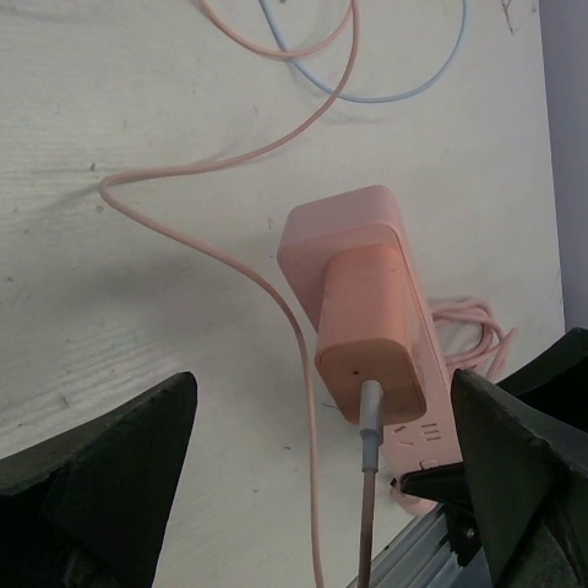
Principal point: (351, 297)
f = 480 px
### What is the position of the pink power strip relative to the gripper's fingertip point, as x, y, z in cm with camera axes x right, y up, z backward?
0.0, 4.8, -1.1

### from the fingertips to the pink charger, what's the x, y, z offset in cm? axes are x right, y up, z backward.
0.6, 3.8, -0.9

